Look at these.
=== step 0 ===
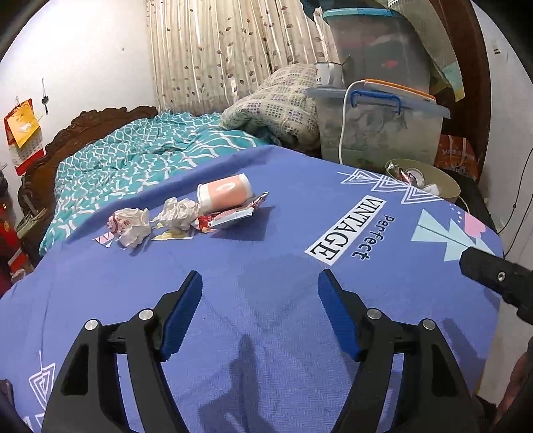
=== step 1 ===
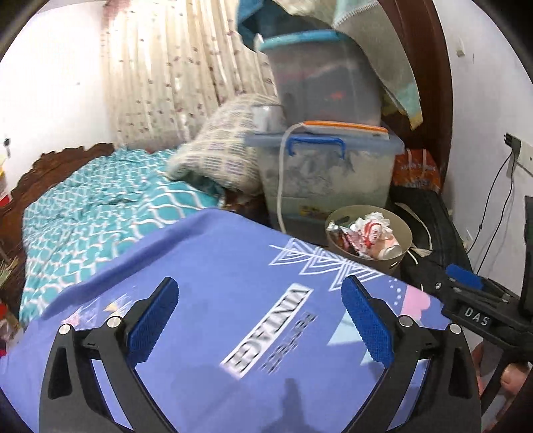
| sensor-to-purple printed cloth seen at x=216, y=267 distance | 0.39 m |
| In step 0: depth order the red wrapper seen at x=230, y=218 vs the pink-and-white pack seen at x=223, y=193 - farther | The pink-and-white pack |
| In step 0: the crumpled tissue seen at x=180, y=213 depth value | 0.27 m |
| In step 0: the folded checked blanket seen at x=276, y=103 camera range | 0.63 m |
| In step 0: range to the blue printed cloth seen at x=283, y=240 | 0.25 m |
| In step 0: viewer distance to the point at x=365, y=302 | 0.16 m |
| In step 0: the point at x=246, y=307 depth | 0.17 m |
